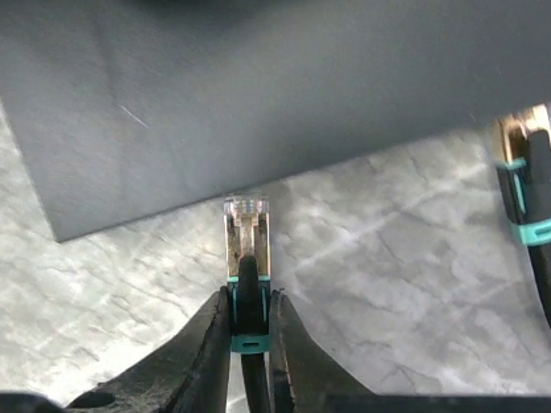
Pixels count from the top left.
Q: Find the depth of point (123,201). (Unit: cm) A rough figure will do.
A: Maybe 15 cm.
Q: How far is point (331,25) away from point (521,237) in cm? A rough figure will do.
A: That's roughly 8 cm.
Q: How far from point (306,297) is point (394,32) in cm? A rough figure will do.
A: approx 8 cm
